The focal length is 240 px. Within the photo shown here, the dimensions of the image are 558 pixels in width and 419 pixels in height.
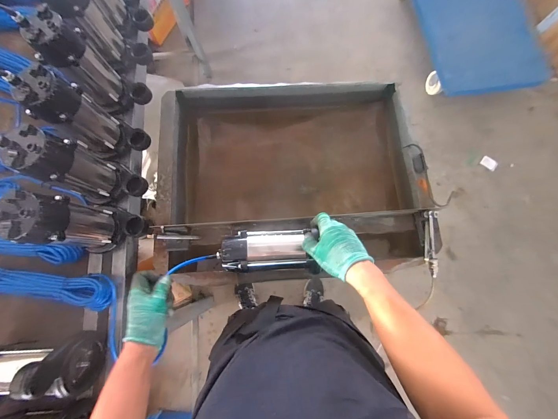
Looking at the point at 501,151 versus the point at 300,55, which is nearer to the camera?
the point at 501,151

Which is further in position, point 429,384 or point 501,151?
point 501,151

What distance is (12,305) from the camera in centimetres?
56.9

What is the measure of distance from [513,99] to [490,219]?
26.83 inches

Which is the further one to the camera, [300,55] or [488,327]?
[300,55]

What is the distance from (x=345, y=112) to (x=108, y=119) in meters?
0.699

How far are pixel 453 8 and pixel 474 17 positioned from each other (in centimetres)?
12.3

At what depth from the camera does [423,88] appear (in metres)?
1.561

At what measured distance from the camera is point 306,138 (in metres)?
0.830

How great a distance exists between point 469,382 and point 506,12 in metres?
1.836

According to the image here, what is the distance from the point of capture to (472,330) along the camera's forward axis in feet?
4.428

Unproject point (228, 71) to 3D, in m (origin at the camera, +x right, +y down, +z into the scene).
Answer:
(-0.356, -0.960, 1.660)

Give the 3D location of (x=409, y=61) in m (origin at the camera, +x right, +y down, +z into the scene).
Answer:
(0.893, -1.015, 1.630)

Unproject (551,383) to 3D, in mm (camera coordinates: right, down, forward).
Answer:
(1383, 881, 1206)

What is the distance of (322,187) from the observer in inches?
33.29

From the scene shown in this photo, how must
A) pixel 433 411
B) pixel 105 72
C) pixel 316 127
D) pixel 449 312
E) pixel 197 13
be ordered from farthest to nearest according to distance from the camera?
pixel 197 13
pixel 449 312
pixel 316 127
pixel 105 72
pixel 433 411

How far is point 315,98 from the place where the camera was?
792 millimetres

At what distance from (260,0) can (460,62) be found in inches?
57.50

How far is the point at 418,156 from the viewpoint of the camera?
0.681 meters

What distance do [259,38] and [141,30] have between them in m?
1.321

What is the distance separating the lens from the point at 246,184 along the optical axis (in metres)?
0.838

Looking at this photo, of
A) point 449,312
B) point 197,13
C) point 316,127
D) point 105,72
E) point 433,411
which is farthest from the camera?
point 197,13

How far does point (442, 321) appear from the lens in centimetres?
130.4
